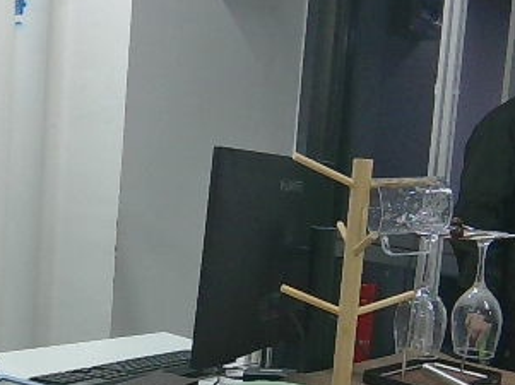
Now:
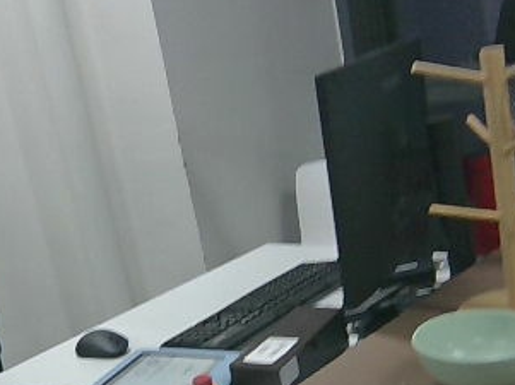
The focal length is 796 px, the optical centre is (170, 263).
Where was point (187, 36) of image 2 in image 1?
[150, 133]
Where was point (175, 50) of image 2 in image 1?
[136, 141]
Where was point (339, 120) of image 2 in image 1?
[225, 196]
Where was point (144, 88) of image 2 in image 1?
[98, 167]
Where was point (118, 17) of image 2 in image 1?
[93, 99]
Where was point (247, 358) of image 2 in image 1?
out of view
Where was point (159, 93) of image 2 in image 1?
[111, 175]
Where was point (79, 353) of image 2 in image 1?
out of view
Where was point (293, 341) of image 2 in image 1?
out of view
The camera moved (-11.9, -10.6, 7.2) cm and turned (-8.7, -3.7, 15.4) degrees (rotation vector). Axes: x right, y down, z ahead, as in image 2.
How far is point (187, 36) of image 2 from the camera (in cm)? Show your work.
Match in image 1: (150, 133)
Lens distortion: small
Corrected for the turn = (150, 133) rotated by (8.7, 3.7, -15.4) degrees = (150, 10)
Disparity in x = 150 − 187 = -37 px
Pixels from centre = 150 − 170 = -20 px
Depth = (focal length × move right − pixels from centre × move ahead) ÷ disparity = (796 × (-11.9) − (-20) × 7.2) ÷ (-37) = (-9472.4 − (-144)) ÷ (-37) = -9328.4 ÷ (-37) = 252.1 cm
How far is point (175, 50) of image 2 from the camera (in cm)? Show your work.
Match in image 1: (136, 141)
Lens distortion: small
Corrected for the turn = (136, 141) rotated by (8.7, 3.7, -15.4) degrees = (138, 22)
Disparity in x = 138 − 175 = -37 px
Pixels from centre = 138 − 170 = -32 px
Depth = (focal length × move right − pixels from centre × move ahead) ÷ disparity = (796 × (-11.9) − (-32) × 7.2) ÷ (-37) = (-9472.4 − (-230.4)) ÷ (-37) = -9242 ÷ (-37) = 249.8 cm
